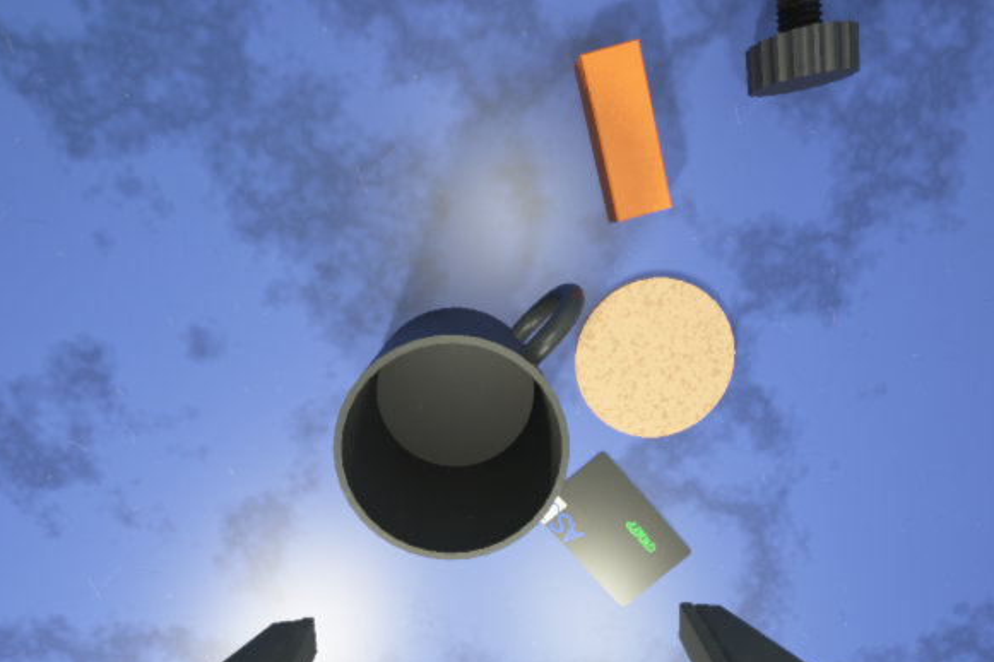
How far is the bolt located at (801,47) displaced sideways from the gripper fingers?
Right by 5.4 inches.
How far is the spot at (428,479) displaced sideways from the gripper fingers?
Left by 1.3 inches.
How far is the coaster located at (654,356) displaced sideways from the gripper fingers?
Right by 3.5 inches.
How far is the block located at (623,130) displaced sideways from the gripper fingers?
Right by 2.5 inches.
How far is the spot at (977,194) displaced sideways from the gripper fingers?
Right by 10.3 inches.
